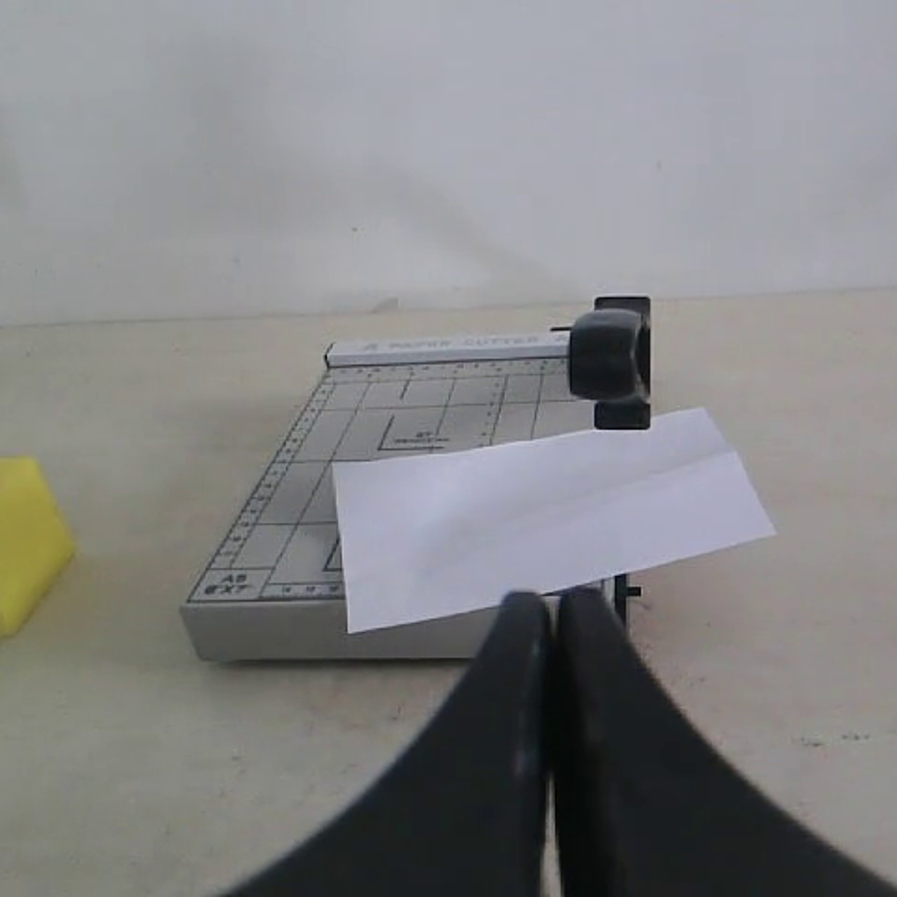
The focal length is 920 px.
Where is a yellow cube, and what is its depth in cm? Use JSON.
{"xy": [19, 546], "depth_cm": 43.8}
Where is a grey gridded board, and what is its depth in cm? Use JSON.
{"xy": [413, 397], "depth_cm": 51.2}
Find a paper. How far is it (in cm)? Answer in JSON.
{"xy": [451, 531], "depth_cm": 40.0}
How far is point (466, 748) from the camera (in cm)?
7.9
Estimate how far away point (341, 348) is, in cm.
55.9
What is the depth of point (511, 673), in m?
0.093
